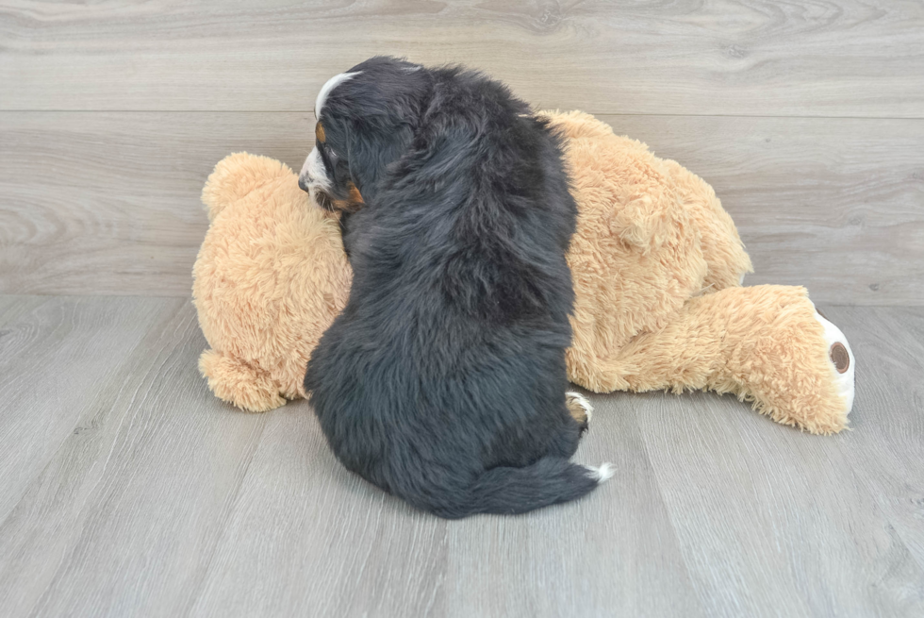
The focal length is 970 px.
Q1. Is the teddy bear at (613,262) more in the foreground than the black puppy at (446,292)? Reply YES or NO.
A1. NO

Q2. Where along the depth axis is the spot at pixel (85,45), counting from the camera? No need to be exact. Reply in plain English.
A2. Along the camera's viewing axis, the spot at pixel (85,45) is 98 cm out.

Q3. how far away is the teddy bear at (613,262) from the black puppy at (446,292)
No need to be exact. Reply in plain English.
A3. Measured point to point, the black puppy at (446,292) and the teddy bear at (613,262) are 20 cm apart.

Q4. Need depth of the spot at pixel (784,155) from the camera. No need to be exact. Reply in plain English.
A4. In this image, the depth of the spot at pixel (784,155) is roughly 99 cm.

